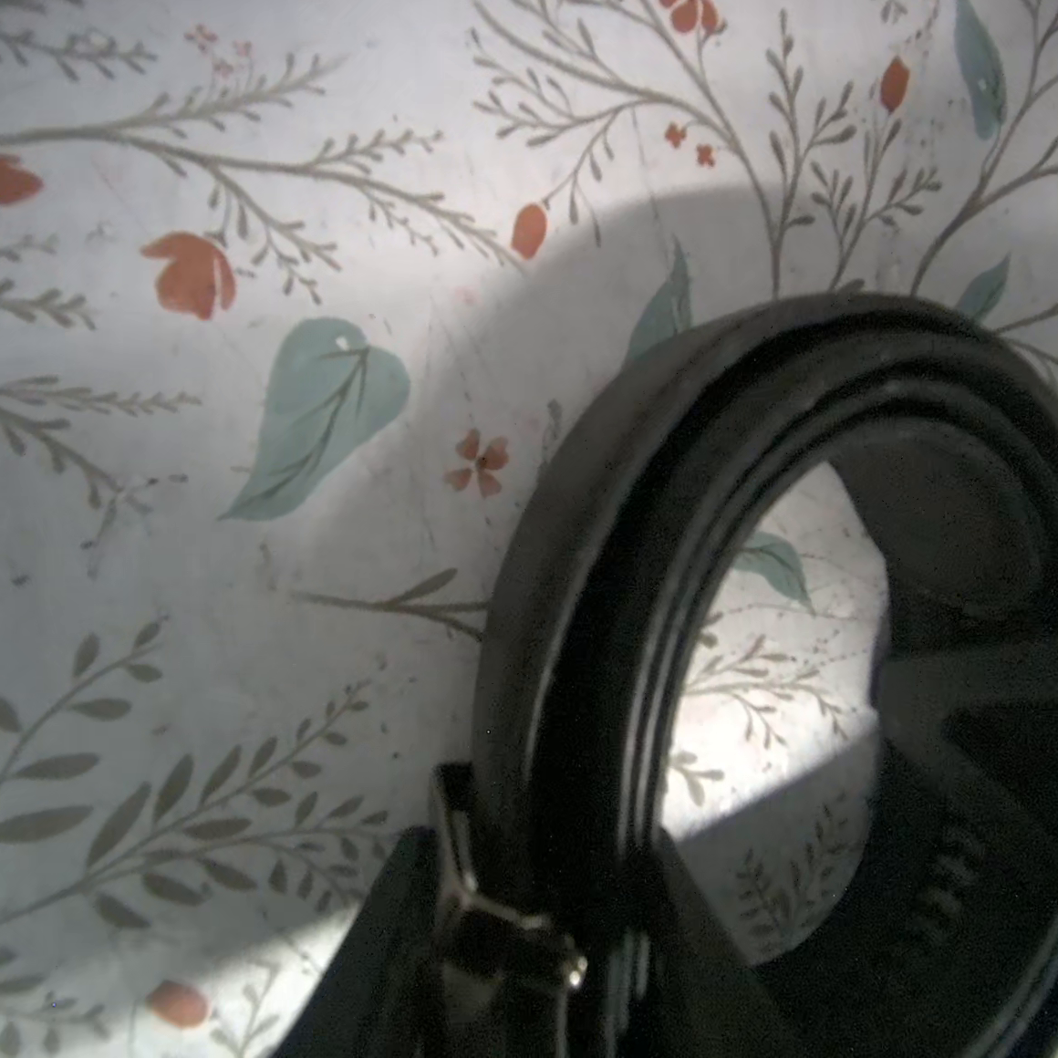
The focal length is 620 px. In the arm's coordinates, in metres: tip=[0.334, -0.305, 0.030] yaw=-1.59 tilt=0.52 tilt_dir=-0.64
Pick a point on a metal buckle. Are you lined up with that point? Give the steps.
Metal buckle: at (497, 927)
Where the gripper would land: (532, 859)
Gap right in the image ≈ -0.010 m
Gap up in the image ≈ 0.002 m
Image right, in the arm's axes = (cos(yaw), sin(yaw)) = (cos(-1.59), sin(-1.59)) = (-0.019, -1.000)
Image up, in the arm's axes = (-sin(yaw), cos(yaw)) = (1.000, -0.019)
Move = gap right × image right + gap up × image up = -0.010 × (-0.019, -1.000) + 0.002 × (1.000, -0.019) = (0.002, 0.010) m
New position = tip + move = (0.334, -0.305) + (0.002, 0.010) = (0.336, -0.295) m
Distance to move = √(0.002² + 0.010²) = 0.010 m
Lined up (within 0.02 m)? 0.010 < 0.02, so yes
